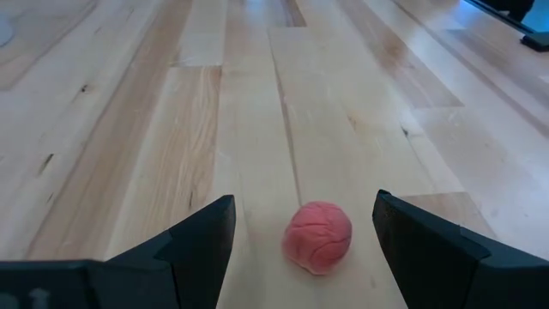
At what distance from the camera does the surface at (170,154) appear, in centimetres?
Maybe 16.2 centimetres.

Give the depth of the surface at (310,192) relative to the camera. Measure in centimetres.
It's about 14.5 centimetres away.

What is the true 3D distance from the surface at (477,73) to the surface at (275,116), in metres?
Roughly 0.186 metres.

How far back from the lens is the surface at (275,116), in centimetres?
Estimated at 19.0 centimetres.

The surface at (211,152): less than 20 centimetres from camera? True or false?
true

